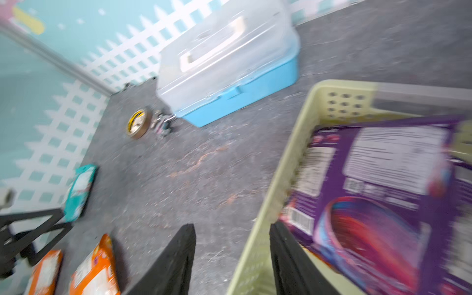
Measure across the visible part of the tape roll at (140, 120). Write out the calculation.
True size ≈ 9.2 cm
Edge pixels: (129, 136), (148, 111)
Size in pixels = sqrt((148 - 129)^2 + (136 - 111)^2) = 31 px
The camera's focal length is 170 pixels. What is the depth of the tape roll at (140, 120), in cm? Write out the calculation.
Distance from the camera = focal length * true size / size in pixels = 170 * 9.2 / 31 = 50.5 cm
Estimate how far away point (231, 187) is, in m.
0.312
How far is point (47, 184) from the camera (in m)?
0.600
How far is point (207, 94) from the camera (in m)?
0.316
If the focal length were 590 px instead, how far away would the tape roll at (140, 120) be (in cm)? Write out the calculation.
Distance from the camera = focal length * true size / size in pixels = 590 * 9.2 / 31 = 175.1 cm
